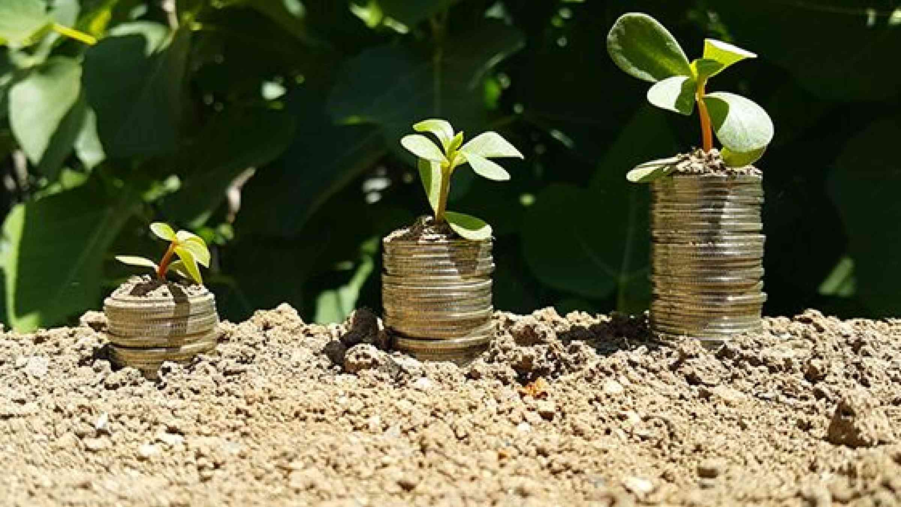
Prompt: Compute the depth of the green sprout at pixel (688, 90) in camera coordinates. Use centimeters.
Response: Its depth is about 33.0 centimeters.

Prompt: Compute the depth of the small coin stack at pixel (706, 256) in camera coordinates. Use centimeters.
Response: Its depth is about 33.4 centimeters.

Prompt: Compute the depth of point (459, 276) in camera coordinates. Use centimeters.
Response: Its depth is about 33.3 centimeters.

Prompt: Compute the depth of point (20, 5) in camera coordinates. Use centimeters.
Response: Its depth is about 47.5 centimeters.

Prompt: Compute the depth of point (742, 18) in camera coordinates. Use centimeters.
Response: Its depth is about 47.2 centimeters.

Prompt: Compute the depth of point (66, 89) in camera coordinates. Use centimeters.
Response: Its depth is about 49.7 centimeters.

